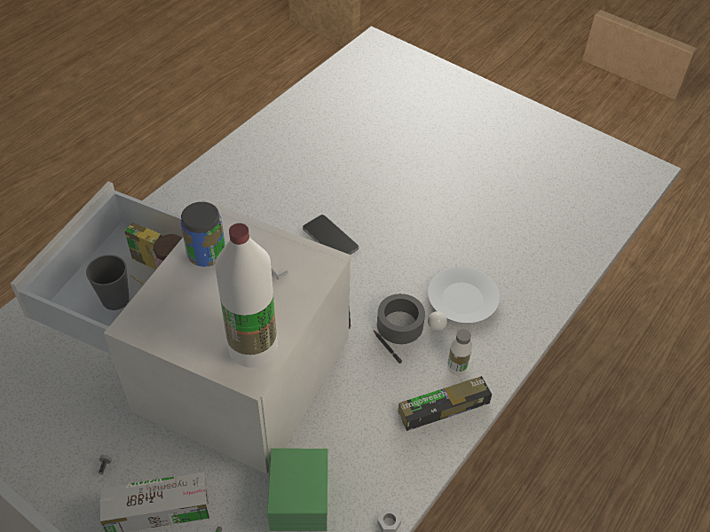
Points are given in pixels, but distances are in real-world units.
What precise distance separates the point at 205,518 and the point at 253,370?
328mm

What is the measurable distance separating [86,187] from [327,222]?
132.0 centimetres

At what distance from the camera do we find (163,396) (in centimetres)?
162.0

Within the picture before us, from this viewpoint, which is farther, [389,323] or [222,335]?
[389,323]

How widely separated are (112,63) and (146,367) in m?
2.292

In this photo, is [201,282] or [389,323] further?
[389,323]

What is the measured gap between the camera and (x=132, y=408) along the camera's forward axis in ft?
5.683

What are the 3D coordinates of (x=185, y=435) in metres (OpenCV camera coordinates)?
(-0.343, 0.343, 1.712)

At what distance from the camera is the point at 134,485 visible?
157.5 centimetres

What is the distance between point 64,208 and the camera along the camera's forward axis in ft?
9.761

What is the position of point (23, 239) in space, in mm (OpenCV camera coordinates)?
(-1125, -89, 2878)

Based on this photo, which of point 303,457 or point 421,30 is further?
point 421,30

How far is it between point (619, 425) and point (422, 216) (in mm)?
911

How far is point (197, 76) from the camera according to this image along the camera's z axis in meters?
3.467

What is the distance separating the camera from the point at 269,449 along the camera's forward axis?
5.269 feet

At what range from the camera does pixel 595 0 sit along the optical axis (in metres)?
3.890

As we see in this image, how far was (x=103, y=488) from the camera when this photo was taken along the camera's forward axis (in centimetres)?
156.9
